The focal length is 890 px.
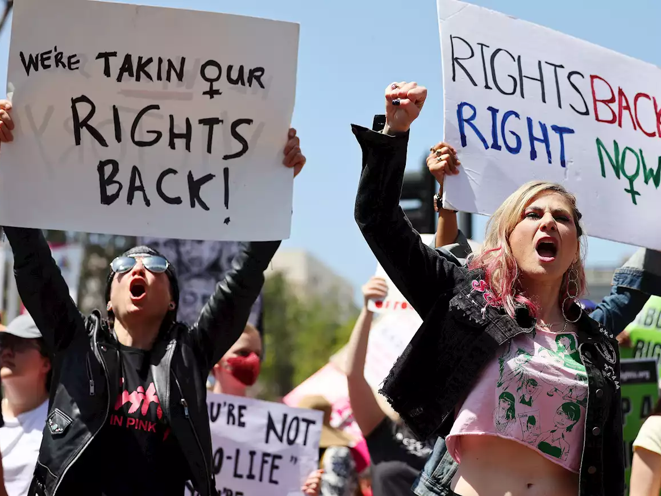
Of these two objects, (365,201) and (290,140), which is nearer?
(365,201)

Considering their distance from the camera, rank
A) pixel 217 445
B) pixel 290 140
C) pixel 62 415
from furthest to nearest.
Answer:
pixel 217 445 > pixel 290 140 > pixel 62 415

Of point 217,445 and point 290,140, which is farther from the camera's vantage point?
point 217,445

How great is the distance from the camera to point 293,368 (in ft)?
174

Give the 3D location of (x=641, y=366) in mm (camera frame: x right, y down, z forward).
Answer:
(1888, 716, 5372)

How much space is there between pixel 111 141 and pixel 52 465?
50.4 inches

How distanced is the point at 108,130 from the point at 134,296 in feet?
2.23

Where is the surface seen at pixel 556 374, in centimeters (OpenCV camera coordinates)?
(62, 35, 244)

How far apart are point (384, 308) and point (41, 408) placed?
1.85m

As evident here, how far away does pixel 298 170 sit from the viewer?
363cm

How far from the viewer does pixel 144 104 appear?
11.8ft

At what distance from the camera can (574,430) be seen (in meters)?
2.44

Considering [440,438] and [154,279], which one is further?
[154,279]

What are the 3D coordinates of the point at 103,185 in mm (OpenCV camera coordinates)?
(-893, -244, 3490)

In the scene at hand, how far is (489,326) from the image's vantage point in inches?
98.0

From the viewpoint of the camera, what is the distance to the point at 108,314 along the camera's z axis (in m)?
3.54

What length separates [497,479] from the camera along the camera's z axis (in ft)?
7.84

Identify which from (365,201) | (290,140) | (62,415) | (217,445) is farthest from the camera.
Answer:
(217,445)

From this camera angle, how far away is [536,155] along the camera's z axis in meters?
3.83

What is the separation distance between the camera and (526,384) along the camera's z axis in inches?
94.9

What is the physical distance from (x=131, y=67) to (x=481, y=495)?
2.20 meters

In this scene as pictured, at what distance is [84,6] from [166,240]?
97.7 inches

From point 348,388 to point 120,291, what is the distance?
1306 millimetres
